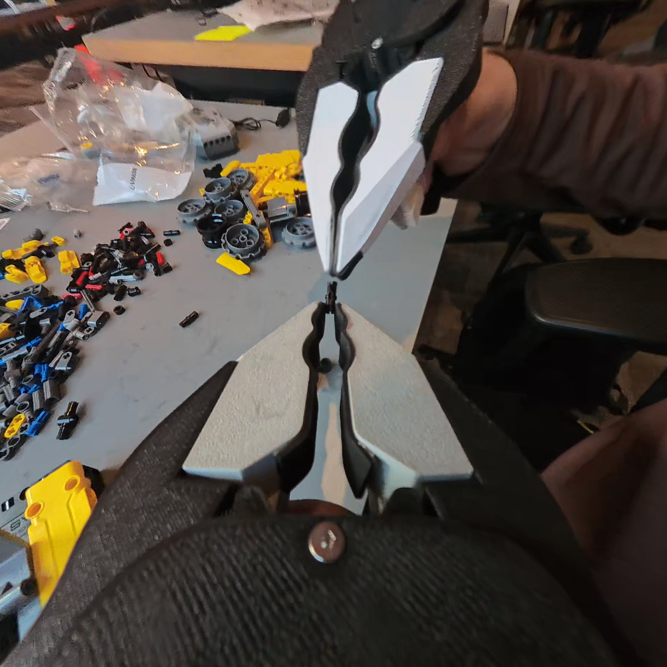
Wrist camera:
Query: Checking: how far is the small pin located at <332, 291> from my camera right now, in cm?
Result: 14.2cm
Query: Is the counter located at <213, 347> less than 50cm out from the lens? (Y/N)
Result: Y
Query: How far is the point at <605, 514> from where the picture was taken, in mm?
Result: 150mm
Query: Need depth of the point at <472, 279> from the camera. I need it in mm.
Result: 1177mm
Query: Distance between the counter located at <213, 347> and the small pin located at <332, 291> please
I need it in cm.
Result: 12.7cm
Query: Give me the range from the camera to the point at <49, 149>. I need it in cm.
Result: 46.4cm
